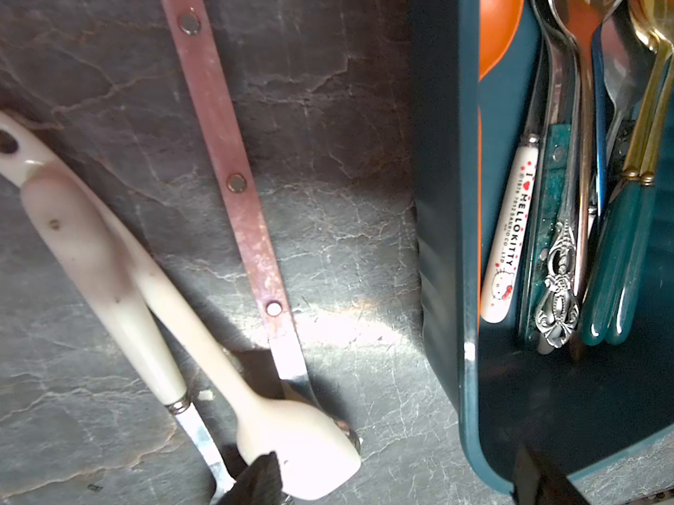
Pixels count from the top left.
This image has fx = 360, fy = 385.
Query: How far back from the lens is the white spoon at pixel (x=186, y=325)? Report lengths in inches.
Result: 6 in
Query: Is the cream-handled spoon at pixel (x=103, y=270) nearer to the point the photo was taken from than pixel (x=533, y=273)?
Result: yes
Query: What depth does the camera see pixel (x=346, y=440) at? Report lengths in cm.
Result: 16 cm
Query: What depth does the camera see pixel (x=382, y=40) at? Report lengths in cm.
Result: 14 cm
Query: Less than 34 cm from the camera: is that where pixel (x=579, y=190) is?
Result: yes
